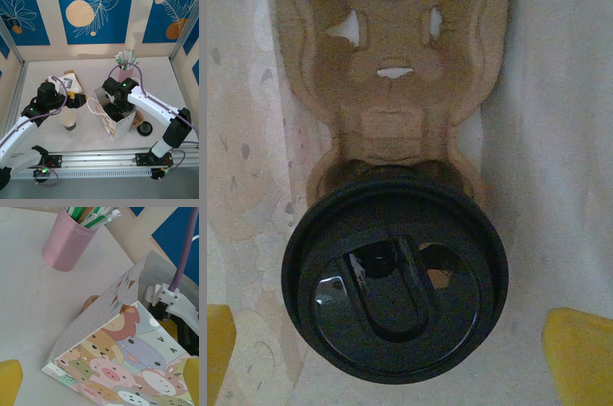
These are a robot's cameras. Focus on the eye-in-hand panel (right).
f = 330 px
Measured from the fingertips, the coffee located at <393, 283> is 2.5 centimeters away.
